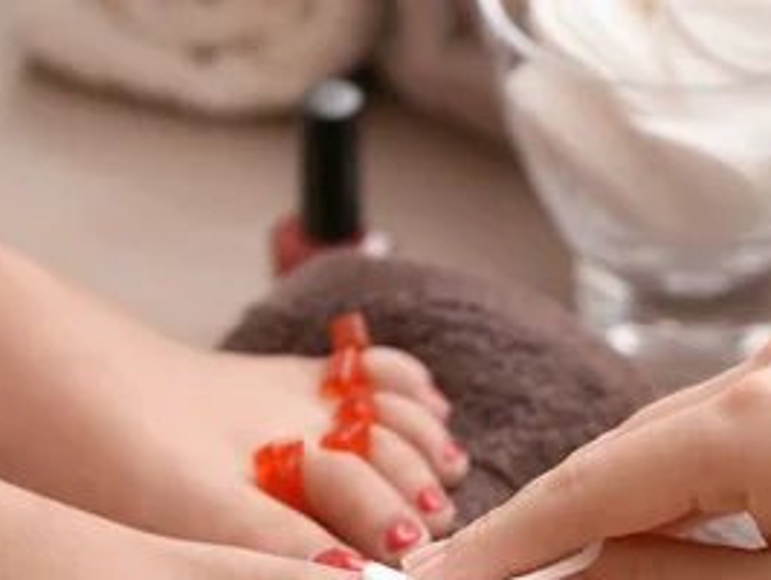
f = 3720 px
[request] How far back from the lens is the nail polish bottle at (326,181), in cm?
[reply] 103.8
